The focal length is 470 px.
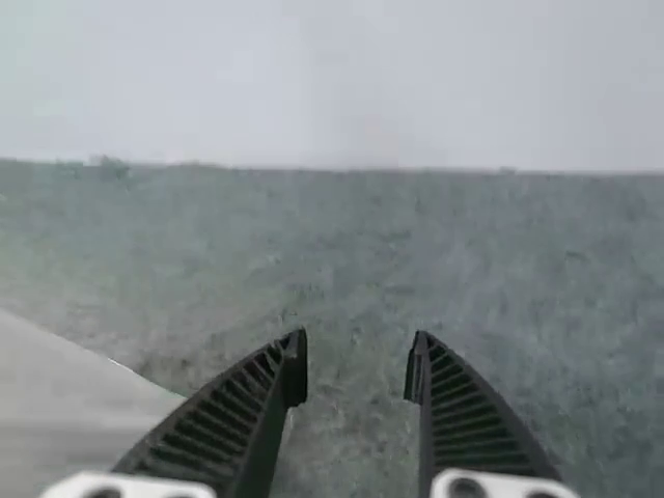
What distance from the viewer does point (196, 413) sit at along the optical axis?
9.3 cm

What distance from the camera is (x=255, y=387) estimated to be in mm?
104

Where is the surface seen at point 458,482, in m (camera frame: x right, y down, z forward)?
(0.019, 0.037, 0.075)

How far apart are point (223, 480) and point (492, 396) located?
54 mm

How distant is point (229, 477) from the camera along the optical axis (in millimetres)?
79

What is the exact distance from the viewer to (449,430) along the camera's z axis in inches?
3.53

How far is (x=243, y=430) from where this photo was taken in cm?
9.2

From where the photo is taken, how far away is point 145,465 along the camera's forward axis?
79mm

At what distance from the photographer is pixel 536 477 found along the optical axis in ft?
0.251

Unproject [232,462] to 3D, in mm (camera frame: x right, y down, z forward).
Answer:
(-19, 37, 83)

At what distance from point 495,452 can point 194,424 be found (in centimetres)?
5.6

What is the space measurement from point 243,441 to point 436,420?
0.123 ft

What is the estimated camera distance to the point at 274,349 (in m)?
0.120

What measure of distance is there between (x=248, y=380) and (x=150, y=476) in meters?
0.032

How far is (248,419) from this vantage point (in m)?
0.095

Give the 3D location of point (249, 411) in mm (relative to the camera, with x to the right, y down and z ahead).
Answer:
(-19, 33, 97)
